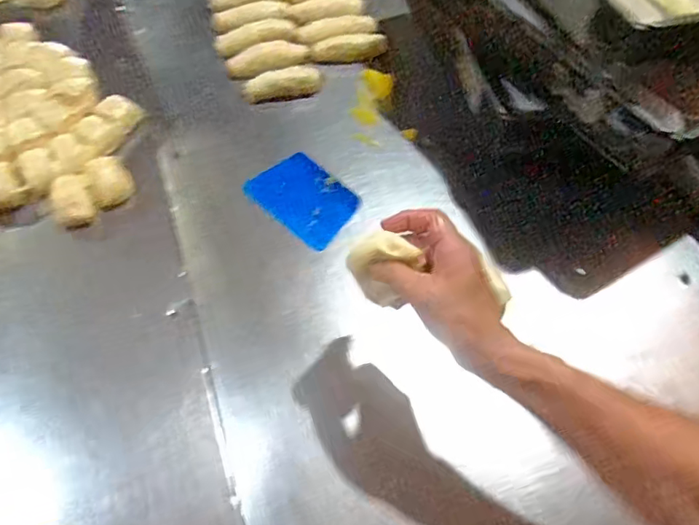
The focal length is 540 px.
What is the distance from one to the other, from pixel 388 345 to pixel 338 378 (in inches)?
2.49

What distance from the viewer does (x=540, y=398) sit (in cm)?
37.3

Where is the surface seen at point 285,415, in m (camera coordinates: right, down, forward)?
(-0.063, 0.149, 0.529)

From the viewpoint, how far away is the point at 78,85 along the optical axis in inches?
28.49

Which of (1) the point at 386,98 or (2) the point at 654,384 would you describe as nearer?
(2) the point at 654,384

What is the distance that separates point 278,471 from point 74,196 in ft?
1.23

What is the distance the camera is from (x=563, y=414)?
37.0 centimetres

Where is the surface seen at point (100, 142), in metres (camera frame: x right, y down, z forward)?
(-0.304, -0.146, 0.666)

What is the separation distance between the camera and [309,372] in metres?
0.55

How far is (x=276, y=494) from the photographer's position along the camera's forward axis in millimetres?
496

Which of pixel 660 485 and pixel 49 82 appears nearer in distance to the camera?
pixel 660 485

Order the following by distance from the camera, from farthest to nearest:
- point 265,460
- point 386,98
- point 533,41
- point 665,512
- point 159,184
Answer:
1. point 386,98
2. point 159,184
3. point 533,41
4. point 265,460
5. point 665,512

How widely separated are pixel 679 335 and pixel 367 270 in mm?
374

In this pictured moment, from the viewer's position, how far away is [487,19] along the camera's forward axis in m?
0.60

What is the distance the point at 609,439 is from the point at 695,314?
1.019 feet

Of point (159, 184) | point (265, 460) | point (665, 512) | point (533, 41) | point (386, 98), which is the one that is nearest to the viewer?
point (665, 512)

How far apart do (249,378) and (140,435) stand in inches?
4.45

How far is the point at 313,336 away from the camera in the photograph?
57.2 cm

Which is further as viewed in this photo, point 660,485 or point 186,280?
point 186,280

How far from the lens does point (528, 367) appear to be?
374mm

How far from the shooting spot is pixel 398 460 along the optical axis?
19.80 inches

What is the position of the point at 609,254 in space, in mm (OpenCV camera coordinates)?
(289, -9, 605)

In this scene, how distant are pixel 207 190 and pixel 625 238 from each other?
1.601 ft
